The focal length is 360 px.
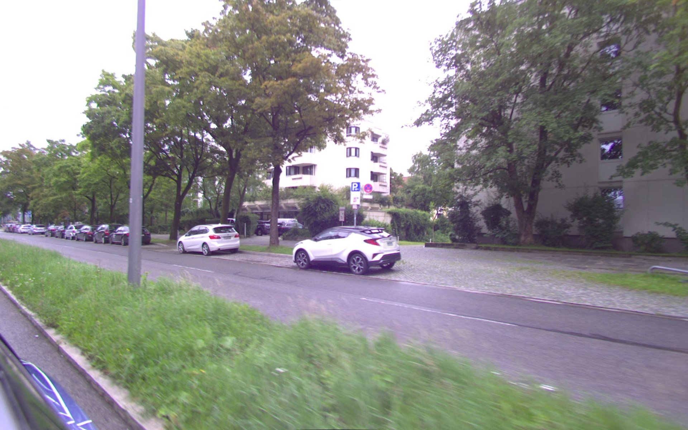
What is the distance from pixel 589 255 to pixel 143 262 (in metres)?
18.7

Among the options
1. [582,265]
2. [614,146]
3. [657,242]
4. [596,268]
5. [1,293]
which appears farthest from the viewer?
[614,146]

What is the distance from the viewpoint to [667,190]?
16633 millimetres

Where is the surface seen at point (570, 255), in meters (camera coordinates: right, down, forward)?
(10.14, 1.77, 15.66)

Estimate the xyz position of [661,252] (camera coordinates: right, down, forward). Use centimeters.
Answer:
(1435, 169, 1589)

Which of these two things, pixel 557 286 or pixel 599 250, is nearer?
pixel 557 286

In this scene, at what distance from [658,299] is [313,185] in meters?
40.3

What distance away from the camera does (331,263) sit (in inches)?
484

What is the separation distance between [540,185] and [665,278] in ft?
31.8

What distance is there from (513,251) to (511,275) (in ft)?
25.3

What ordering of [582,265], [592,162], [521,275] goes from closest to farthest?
[521,275] → [582,265] → [592,162]

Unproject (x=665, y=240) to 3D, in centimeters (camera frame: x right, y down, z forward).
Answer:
(1439, 116, 1575)

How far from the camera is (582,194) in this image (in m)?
20.0

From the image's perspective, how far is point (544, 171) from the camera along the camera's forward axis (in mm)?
16946

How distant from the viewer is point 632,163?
57.4 feet

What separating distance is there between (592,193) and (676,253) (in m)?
5.52

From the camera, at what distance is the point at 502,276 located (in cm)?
1063

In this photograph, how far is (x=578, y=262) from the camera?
13308mm

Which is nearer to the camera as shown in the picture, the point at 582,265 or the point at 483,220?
the point at 582,265

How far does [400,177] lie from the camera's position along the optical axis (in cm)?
7921

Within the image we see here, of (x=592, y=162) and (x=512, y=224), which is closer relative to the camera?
(x=592, y=162)

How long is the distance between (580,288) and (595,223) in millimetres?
10780

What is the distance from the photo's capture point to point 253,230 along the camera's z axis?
117 ft
